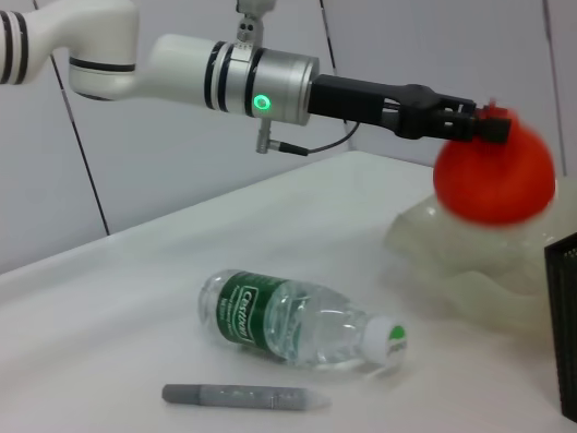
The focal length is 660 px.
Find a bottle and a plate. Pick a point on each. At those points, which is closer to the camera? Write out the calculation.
Bottle: pixel (299, 319), depth ≈ 48.4 cm
Plate: pixel (463, 251), depth ≈ 59.5 cm
Compare the depths: 48.4 < 59.5
Closer: bottle
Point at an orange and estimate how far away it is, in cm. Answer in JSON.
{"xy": [492, 172], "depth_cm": 47.4}
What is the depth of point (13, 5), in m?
0.86
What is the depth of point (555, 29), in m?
0.64
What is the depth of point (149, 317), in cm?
65.0
